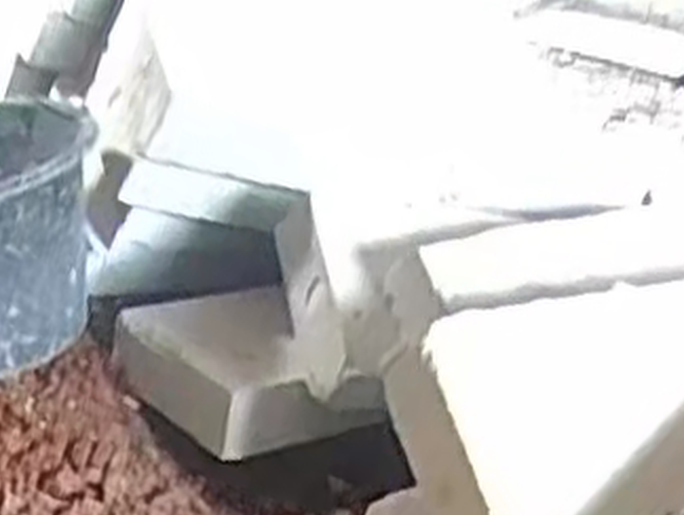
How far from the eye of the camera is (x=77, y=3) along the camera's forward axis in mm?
1306

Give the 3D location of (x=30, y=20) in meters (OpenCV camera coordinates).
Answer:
(-0.327, -0.248, 1.341)

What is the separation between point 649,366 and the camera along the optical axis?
129.3 cm

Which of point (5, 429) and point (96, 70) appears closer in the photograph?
point (5, 429)

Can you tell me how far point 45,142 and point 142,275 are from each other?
179 mm

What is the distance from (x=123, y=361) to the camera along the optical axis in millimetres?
1228

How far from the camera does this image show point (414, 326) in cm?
113.5

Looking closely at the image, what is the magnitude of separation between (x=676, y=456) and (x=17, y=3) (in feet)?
2.616

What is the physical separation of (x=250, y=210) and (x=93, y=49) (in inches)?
9.76

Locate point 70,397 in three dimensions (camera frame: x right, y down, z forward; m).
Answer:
(-0.254, 0.131, 1.172)

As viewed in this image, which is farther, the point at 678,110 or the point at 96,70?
the point at 678,110

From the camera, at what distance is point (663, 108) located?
250.1 cm

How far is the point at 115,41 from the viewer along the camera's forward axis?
4.316 feet

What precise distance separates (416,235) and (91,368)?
1.126ft

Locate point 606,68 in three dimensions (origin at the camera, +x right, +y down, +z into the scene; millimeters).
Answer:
(541, -384, 2706)

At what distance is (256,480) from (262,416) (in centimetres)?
12.6

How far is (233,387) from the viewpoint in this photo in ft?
3.769

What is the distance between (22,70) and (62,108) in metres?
0.153

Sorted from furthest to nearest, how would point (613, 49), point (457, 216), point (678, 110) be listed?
point (613, 49), point (678, 110), point (457, 216)

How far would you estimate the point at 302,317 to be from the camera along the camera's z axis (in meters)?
1.167

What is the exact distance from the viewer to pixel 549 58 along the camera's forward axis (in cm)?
270.9

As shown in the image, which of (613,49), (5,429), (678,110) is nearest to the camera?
(5,429)

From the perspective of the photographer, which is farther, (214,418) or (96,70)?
(96,70)
